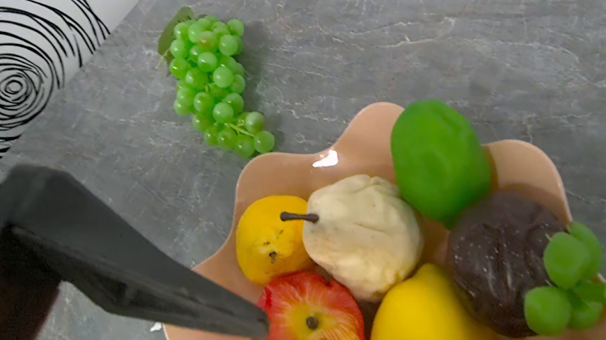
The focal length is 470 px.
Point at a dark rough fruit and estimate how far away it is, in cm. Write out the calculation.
Pixel: (506, 226)
Edges: (479, 318), (522, 196)
Size in pixels = sqrt((522 - 479)**2 + (318 - 196)**2) = 129 px
Actual size ~ 5.5 cm
Depth = focal length * actual size / size in pixels = 470 * 5.5 / 129 = 20.0 cm
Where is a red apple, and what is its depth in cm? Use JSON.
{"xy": [311, 307], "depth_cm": 24.9}
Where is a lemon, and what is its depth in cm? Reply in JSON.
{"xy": [269, 252], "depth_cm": 26.5}
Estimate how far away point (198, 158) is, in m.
0.447
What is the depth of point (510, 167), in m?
0.253
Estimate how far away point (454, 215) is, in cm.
24.6
